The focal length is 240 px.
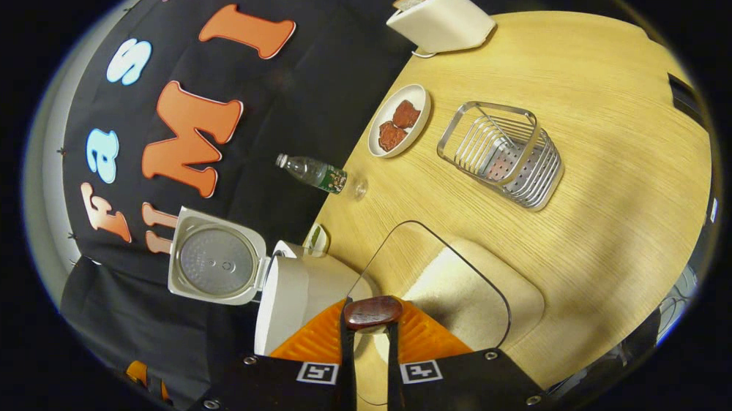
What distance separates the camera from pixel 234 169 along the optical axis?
667 millimetres

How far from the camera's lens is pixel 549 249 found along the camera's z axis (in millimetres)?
183

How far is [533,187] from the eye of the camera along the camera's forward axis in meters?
0.183

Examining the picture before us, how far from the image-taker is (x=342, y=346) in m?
0.083

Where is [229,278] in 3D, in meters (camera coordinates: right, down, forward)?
(-0.327, 0.202, 0.472)

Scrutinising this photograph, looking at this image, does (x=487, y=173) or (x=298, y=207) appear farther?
(x=298, y=207)

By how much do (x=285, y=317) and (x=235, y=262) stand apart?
0.986 feet

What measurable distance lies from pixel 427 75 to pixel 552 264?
0.529 m

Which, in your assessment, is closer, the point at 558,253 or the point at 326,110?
the point at 558,253

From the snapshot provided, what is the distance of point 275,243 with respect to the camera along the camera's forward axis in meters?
0.878

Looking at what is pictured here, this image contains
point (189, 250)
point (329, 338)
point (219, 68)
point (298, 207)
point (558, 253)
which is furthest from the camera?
point (298, 207)

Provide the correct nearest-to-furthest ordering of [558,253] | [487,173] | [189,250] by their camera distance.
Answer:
[558,253]
[487,173]
[189,250]

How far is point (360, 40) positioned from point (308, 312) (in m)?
0.787

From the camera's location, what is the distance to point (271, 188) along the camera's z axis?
0.747 metres

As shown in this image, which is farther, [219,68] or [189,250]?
[219,68]

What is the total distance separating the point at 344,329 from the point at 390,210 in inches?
14.43

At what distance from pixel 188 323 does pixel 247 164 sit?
2.834 ft

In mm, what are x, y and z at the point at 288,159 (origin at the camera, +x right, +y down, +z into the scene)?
(-169, -113, 480)

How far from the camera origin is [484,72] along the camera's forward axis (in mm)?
317

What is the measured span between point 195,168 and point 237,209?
0.747ft

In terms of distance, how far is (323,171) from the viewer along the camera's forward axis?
50.6cm

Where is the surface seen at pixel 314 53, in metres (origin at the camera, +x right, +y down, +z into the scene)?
(-0.153, -0.508, 0.542)

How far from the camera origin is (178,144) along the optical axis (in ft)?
1.800
